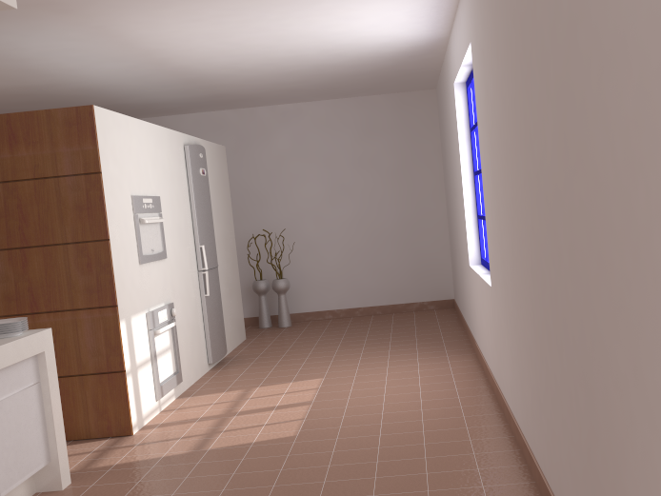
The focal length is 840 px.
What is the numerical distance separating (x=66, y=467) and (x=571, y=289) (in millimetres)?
2924

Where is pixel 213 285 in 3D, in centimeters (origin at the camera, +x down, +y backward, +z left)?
(32, -738, 101)

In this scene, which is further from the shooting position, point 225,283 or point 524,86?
point 225,283

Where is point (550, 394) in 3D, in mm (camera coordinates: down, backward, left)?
(533, -3017, -798)

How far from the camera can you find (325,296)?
9.80 metres

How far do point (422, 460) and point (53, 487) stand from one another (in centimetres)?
182

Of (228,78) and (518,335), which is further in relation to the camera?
(228,78)

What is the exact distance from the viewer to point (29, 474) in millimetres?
3976

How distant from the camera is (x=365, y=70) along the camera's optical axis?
7.86m

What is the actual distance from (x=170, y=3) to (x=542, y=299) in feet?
9.73

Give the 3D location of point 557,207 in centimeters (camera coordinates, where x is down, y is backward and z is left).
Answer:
(-13, -254, -69)

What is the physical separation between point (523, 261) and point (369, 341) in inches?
178

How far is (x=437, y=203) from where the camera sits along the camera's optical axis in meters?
9.63

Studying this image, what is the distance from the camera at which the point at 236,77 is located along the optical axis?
7612 mm

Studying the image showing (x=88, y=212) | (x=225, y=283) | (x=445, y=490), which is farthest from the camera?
(x=225, y=283)

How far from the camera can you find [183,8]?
502 cm

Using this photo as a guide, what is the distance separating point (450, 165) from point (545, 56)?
5.62 meters

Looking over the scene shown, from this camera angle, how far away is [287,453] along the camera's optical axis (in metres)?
4.43

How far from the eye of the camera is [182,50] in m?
6.25

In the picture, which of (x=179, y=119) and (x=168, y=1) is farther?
(x=179, y=119)

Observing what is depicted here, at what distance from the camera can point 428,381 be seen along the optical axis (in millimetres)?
5840

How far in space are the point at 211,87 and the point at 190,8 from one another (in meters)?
3.01

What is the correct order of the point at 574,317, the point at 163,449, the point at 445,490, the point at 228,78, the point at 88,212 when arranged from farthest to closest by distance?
the point at 228,78 → the point at 88,212 → the point at 163,449 → the point at 445,490 → the point at 574,317
